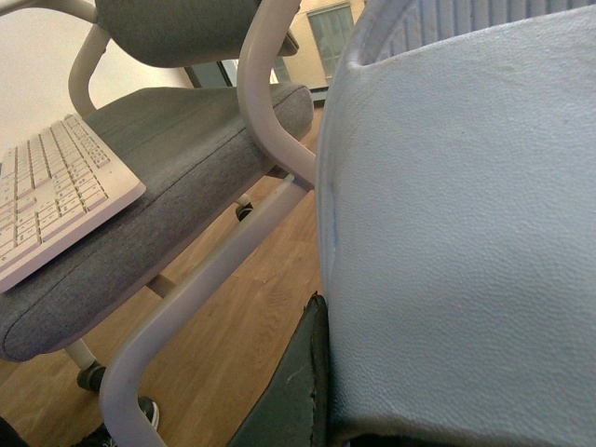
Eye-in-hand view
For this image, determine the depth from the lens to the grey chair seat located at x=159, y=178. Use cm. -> Roughly 32.7 cm.
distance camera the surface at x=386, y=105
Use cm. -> The camera is 7.3 cm from the surface at x=386, y=105.
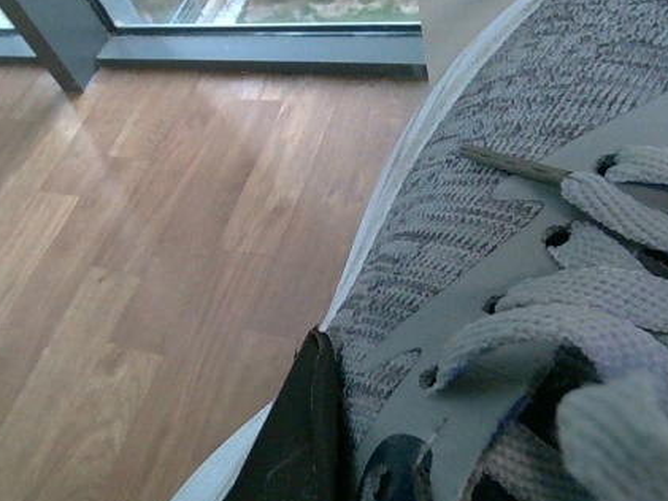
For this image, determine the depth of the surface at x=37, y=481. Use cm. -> Roughly 84.2 cm.
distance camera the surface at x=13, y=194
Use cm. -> The camera is 121.0 cm from the surface at x=13, y=194.
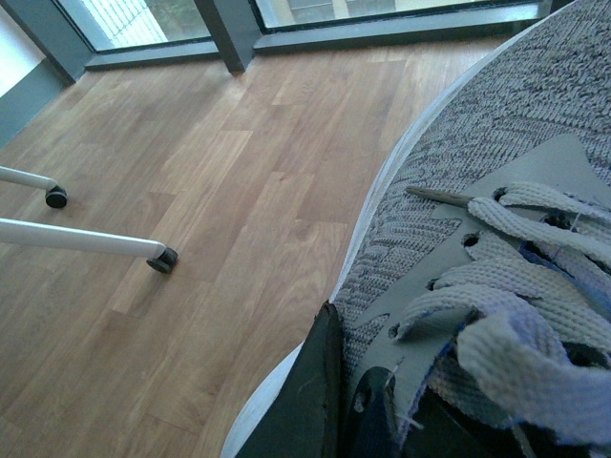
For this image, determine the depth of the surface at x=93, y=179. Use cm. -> Roughly 109.9 cm.
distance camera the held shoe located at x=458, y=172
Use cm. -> The camera is 9.8 cm from the held shoe located at x=458, y=172.
